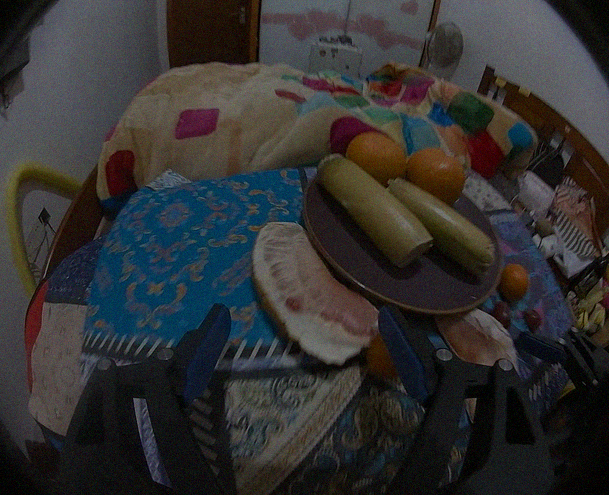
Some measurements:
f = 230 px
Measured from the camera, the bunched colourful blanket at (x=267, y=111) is 410 millimetres away.
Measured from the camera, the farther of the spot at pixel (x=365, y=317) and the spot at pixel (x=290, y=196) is the spot at pixel (x=290, y=196).
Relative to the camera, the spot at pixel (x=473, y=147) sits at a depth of 484 millimetres.
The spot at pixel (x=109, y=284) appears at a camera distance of 144 millimetres.
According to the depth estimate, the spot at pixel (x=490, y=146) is 452 millimetres from the camera.
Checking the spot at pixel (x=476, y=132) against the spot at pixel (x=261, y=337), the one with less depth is the spot at pixel (x=261, y=337).
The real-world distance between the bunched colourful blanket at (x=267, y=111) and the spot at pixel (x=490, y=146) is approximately 590 millimetres.
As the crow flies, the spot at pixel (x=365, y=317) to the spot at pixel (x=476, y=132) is 705 millimetres.
